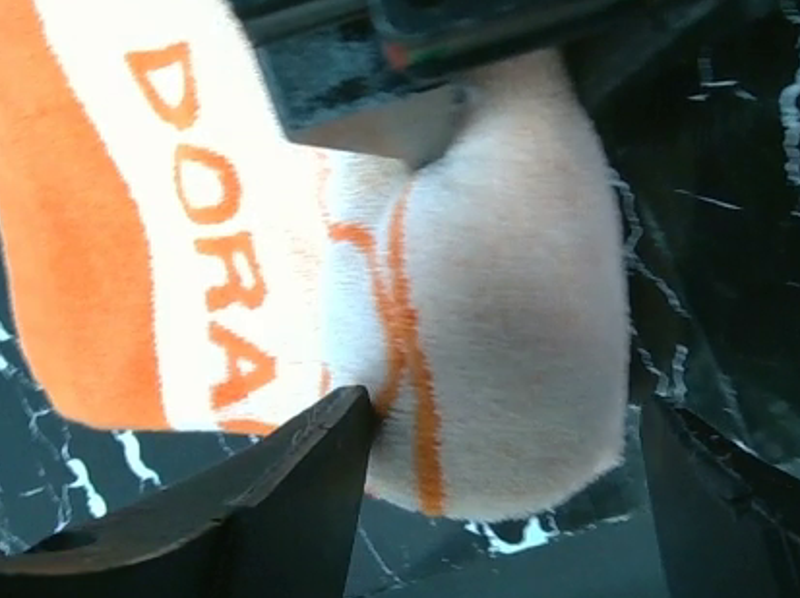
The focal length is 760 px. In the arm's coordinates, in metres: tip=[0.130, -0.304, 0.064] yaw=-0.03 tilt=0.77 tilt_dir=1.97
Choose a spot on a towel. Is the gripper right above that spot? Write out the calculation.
Towel: at (212, 273)
Spot straight below the gripper: (504, 418)
Error right in the image ≈ -0.105 m
Error up in the image ≈ 0.019 m
Image right, in the arm's axes = (cos(yaw), sin(yaw)) = (cos(-0.03), sin(-0.03)) = (1.000, -0.030)
Image up, in the arm's axes = (-sin(yaw), cos(yaw)) = (0.030, 1.000)
Move = error right * image right + error up * image up = -0.105 * (1.000, -0.030) + 0.019 * (0.030, 1.000) = (-0.104, 0.022) m
Target = tip + move = (0.130, -0.304) + (-0.104, 0.022) = (0.026, -0.282) m
Distance to move = sqrt((-0.104)^2 + 0.022^2) = 0.106 m
Lined up (within 0.02 m)? 0.106 >= 0.02, so no
